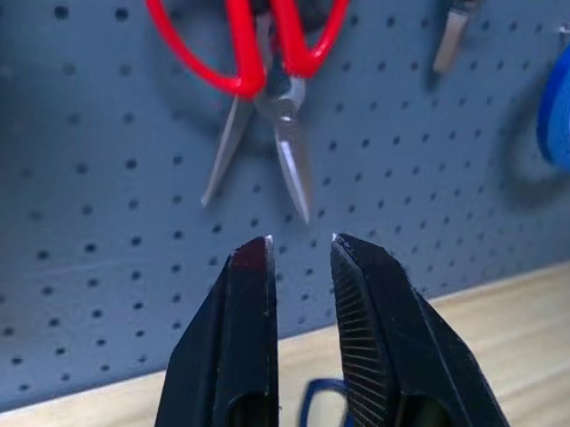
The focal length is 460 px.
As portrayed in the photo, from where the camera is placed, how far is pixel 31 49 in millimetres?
194

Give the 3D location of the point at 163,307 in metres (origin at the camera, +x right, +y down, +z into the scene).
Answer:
(-0.081, 0.063, 0.305)

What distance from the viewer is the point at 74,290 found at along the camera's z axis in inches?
10.63

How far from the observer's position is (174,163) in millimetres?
250

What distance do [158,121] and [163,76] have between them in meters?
0.023

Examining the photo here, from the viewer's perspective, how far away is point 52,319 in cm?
27.5

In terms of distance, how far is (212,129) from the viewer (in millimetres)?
246

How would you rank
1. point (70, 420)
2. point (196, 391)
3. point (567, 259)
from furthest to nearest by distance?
point (567, 259) > point (70, 420) > point (196, 391)

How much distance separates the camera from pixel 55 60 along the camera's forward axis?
0.654 feet

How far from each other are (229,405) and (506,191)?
0.391 m

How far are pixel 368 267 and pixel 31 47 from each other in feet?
0.608

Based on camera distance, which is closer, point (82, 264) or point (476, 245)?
point (82, 264)

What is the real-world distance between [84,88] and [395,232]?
0.804ft

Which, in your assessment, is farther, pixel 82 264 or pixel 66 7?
pixel 82 264

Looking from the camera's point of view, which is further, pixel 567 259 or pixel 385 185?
pixel 567 259

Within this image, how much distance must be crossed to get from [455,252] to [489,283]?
0.237ft

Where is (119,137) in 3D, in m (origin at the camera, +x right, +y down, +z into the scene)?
(-0.083, -0.038, 0.229)

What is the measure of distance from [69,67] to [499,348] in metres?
0.364

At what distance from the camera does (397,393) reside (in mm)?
63

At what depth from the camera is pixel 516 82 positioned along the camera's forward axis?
0.334 m

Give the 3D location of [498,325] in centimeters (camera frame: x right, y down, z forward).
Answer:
(17.9, 9.5, 39.9)

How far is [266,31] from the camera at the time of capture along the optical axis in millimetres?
196

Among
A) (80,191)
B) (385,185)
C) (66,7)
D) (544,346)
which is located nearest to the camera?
(66,7)
